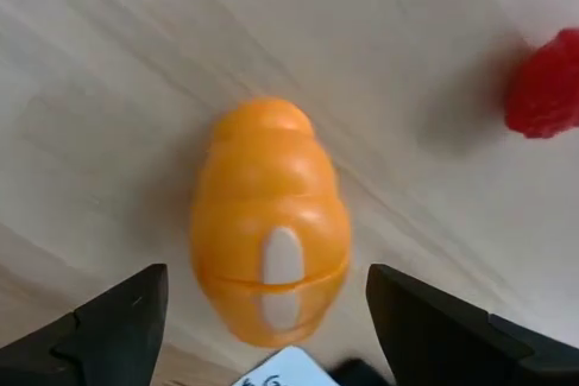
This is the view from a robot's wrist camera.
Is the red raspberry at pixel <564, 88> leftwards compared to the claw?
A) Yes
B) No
B
